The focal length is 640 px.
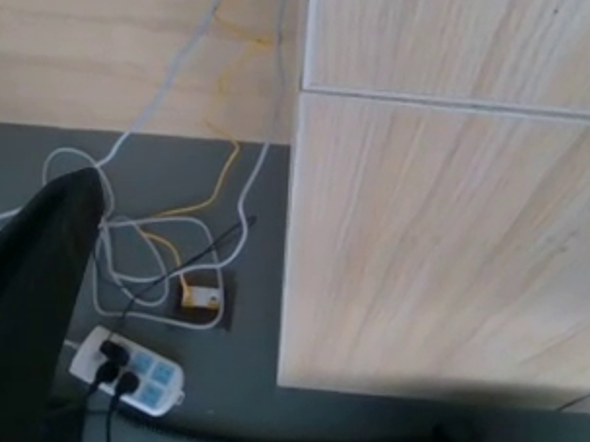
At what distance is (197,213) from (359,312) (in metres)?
0.506

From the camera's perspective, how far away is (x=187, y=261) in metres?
1.051

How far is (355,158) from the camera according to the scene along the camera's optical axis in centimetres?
39.8

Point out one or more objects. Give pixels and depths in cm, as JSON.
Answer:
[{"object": "power strip", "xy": [148, 384], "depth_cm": 97.3}]

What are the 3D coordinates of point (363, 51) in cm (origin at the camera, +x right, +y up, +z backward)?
(3.3, 8.1, -31.1)

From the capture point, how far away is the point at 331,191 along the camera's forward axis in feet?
1.434

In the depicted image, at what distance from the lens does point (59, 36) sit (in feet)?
3.129

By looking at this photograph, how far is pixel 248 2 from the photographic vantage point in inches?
34.11

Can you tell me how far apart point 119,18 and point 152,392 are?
1.771 feet

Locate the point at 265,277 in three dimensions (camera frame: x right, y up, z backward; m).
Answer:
(-0.045, -0.091, -1.057)

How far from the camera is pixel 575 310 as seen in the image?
1.971 feet

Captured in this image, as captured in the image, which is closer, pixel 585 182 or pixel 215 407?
pixel 585 182

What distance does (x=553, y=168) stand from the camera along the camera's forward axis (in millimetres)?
392

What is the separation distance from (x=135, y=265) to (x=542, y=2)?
0.867 meters

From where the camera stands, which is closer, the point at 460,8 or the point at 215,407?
the point at 460,8

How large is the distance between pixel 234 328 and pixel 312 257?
522 mm

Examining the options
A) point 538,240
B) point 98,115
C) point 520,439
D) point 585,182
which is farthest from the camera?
point 98,115

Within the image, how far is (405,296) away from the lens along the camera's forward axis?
1.962 feet
